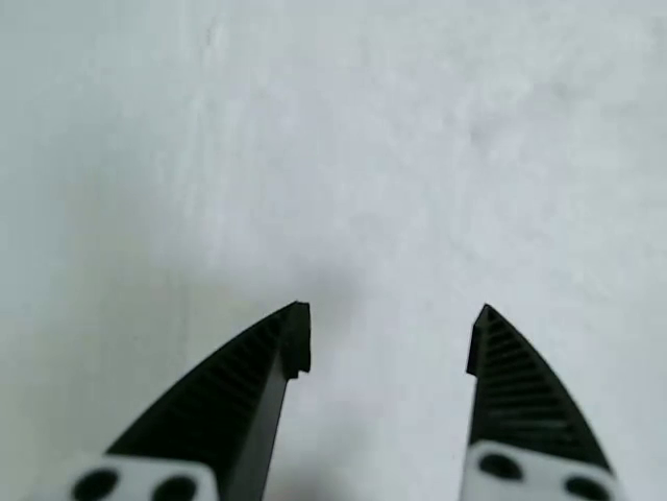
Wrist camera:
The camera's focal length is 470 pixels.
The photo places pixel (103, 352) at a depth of 196 millimeters.
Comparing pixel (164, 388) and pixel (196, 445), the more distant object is pixel (164, 388).
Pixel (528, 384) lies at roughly 96 millimeters from the camera.
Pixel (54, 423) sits 193 millimeters from the camera.
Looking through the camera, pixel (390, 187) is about 194 millimeters away.
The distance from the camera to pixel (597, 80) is 191 millimeters.
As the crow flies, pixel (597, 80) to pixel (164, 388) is 214 millimeters.
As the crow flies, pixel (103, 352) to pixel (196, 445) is 135 millimeters.
